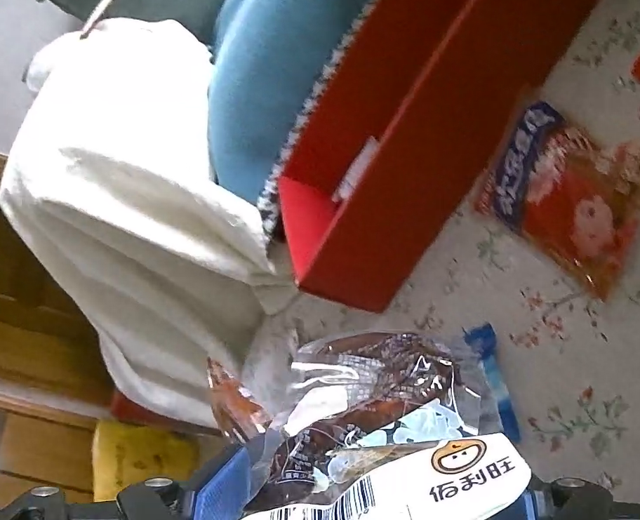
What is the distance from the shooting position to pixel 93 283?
573 millimetres

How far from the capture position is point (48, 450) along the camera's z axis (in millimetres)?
1692

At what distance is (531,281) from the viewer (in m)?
0.251

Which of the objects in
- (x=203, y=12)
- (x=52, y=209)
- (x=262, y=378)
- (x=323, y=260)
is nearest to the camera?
(x=323, y=260)

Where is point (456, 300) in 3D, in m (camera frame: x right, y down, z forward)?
(0.080, 0.023, 0.300)

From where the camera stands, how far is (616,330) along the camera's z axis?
0.198 meters

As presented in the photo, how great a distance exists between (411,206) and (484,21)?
12.4 centimetres

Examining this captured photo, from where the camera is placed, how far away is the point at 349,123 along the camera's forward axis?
0.469m

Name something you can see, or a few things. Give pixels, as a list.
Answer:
- seemingly crumpled clear packet [370,424]

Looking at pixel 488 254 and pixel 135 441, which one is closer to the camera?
pixel 488 254

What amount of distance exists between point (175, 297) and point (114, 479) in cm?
123.6

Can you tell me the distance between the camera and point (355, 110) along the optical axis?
46.3 cm

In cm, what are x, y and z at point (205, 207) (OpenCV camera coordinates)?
(-10.6, -5.0, 47.9)

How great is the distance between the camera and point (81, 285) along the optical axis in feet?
1.890

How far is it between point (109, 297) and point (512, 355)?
0.478 m

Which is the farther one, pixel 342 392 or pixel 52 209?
pixel 52 209

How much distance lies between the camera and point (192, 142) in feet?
1.779

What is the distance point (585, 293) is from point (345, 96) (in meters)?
0.303
